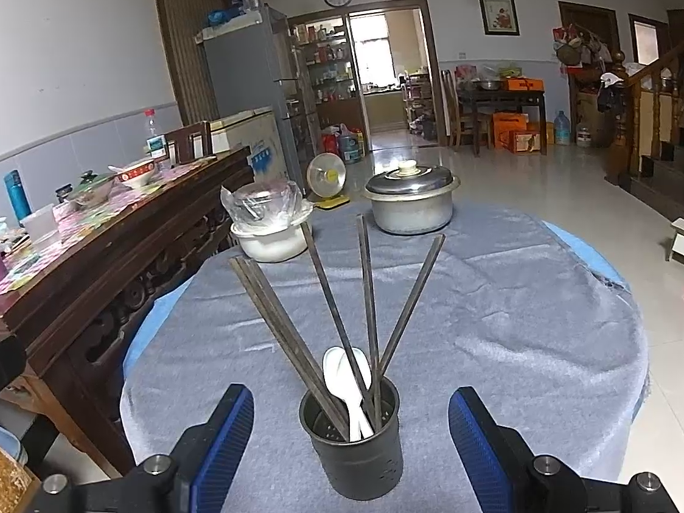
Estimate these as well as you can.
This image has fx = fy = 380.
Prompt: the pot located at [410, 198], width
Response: 19.3 cm

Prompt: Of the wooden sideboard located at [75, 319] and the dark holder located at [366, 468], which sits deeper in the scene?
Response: the wooden sideboard

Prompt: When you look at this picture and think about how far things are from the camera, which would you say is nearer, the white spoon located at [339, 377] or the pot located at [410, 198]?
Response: the white spoon

